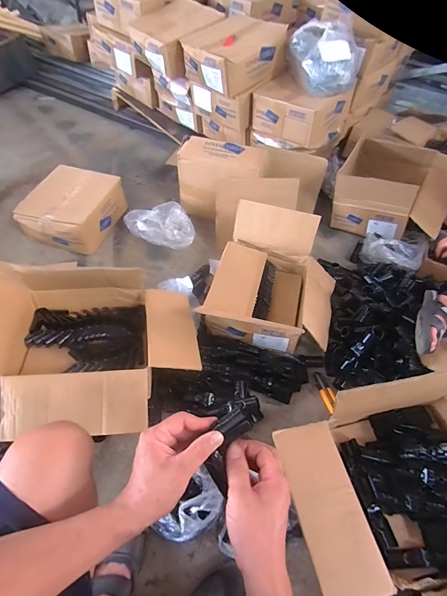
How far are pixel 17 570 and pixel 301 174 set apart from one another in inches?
53.30

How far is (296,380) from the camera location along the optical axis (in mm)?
889

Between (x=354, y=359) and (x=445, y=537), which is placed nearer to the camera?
(x=445, y=537)

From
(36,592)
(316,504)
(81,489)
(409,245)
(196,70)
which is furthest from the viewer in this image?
(196,70)

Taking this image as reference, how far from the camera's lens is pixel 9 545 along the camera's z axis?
0.331 m

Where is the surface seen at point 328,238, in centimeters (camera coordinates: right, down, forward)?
(46.0, -25.9, 142.3)

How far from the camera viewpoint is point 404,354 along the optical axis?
35.19 inches

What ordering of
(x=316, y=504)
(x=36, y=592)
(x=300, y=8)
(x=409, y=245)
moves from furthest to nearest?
(x=300, y=8), (x=409, y=245), (x=316, y=504), (x=36, y=592)

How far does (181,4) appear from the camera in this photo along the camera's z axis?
152.3 cm

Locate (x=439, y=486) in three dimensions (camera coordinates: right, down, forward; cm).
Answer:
(46.7, 40.7, 69.7)

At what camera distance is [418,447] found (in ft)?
2.384

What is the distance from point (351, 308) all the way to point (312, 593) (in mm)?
701

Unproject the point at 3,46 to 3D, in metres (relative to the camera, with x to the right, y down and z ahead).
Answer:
(-1.360, -1.550, 2.005)

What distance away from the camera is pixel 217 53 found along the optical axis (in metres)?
1.223

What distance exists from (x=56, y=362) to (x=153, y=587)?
0.539 metres

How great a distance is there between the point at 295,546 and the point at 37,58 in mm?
2853

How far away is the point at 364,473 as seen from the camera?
738 mm

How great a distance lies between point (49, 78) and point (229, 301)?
2.243 metres

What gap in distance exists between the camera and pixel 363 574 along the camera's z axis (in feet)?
1.862

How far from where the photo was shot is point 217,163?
3.799 ft

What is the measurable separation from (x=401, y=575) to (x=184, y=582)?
1.430 feet

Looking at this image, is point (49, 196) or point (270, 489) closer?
point (270, 489)

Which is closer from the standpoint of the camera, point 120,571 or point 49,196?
point 120,571
